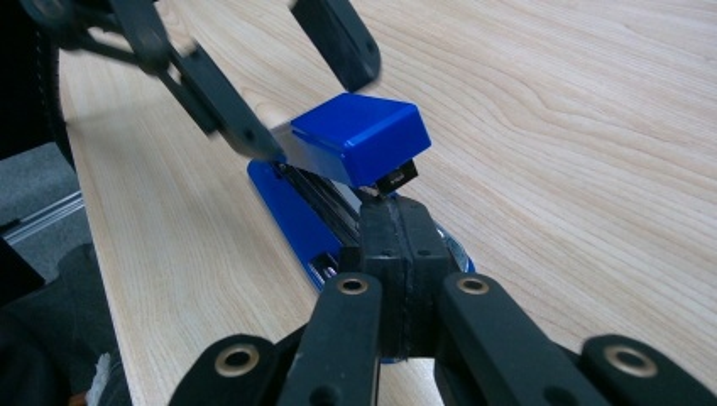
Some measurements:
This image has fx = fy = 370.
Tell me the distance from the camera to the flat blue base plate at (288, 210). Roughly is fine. 18 centimetres.
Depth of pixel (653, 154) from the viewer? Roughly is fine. 18 centimetres.
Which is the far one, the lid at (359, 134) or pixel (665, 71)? Pixel (665, 71).
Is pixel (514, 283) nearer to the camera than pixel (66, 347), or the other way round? Pixel (514, 283).
